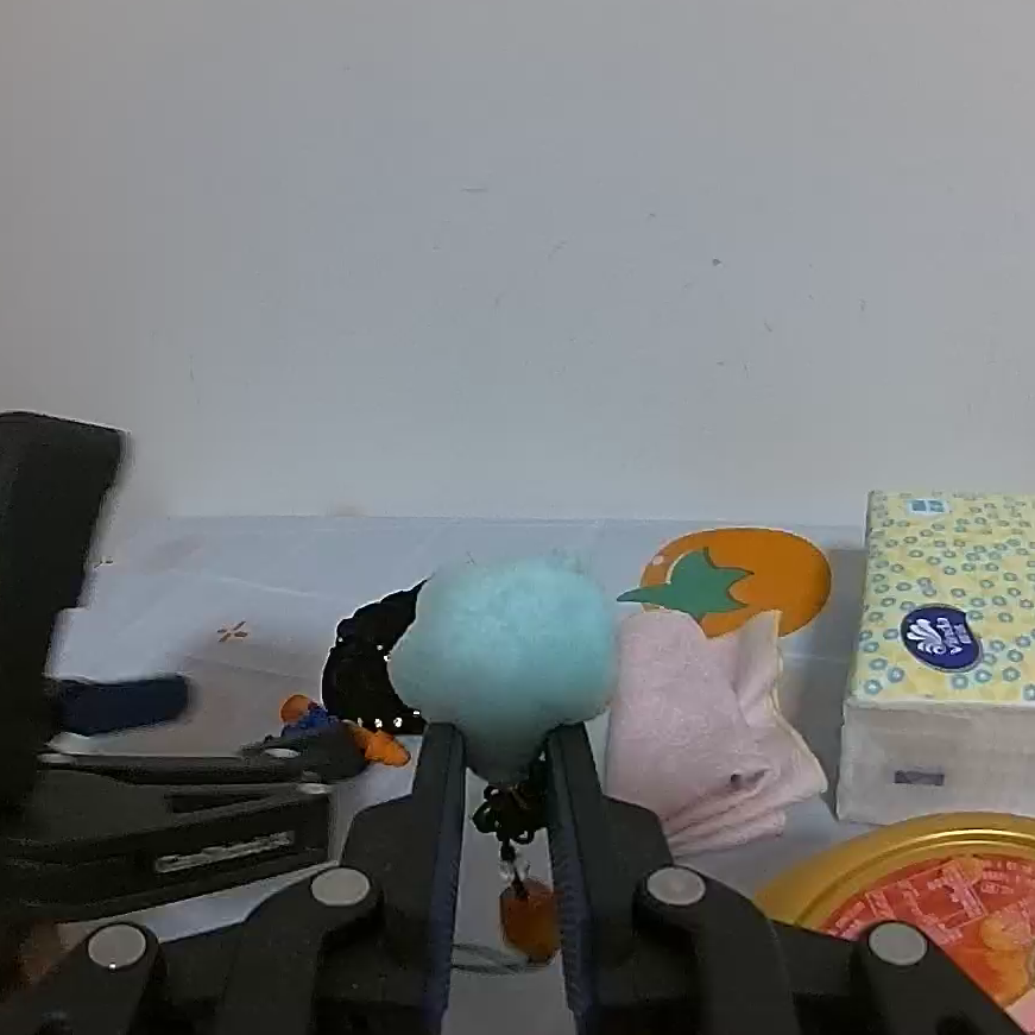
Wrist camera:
Seen from the camera, does reaching the yellow tissue pack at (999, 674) from its right put the hand between the fluffy light-blue pompom and the yellow tissue pack?
[A] yes [B] no
[B]
To stretch a string straight from the camera to one object, which needs the longer string, the black beaded scrunchie or the yellow tissue pack?
[A] the black beaded scrunchie [B] the yellow tissue pack
[A]
If a ripple spread out evenly in all directions from the camera, which object would it pass first, the yellow tissue pack or the black beaded scrunchie?
[A] the black beaded scrunchie [B] the yellow tissue pack
[B]
Suppose the fluffy light-blue pompom leans over sideways onto the yellow tissue pack. Which side of the fluffy light-blue pompom should be propped, right or left, camera's view?
[A] left [B] right
[B]
Is a leftward sweep from the image centre the one that risks meeting the black beaded scrunchie?
[A] yes [B] no
[A]
